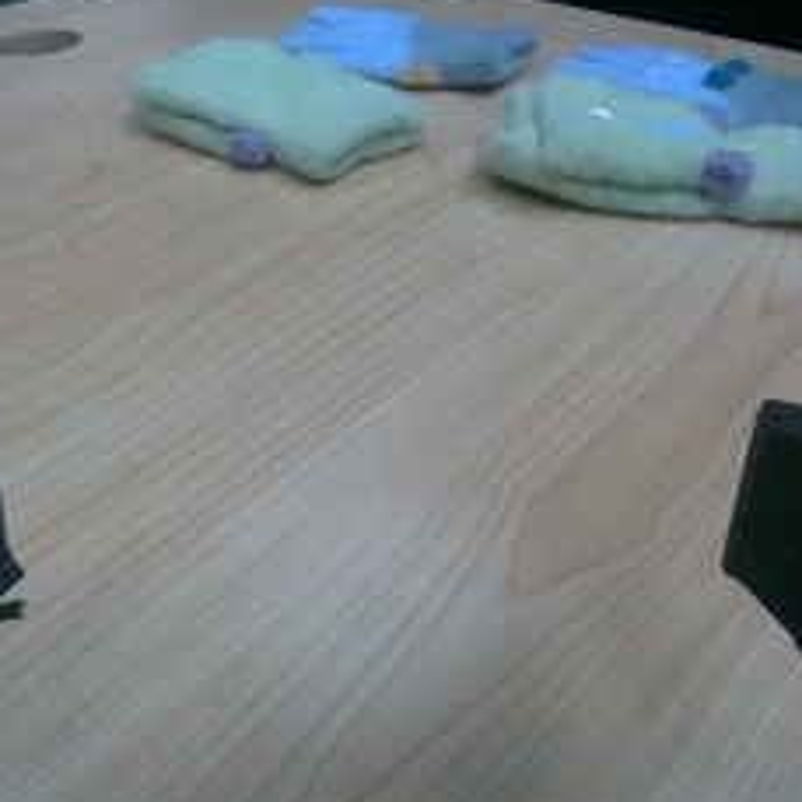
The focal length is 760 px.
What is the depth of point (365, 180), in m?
0.283
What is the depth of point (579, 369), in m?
0.198
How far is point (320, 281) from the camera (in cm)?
23.2
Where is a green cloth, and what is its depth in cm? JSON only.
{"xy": [334, 120], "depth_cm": 28.1}
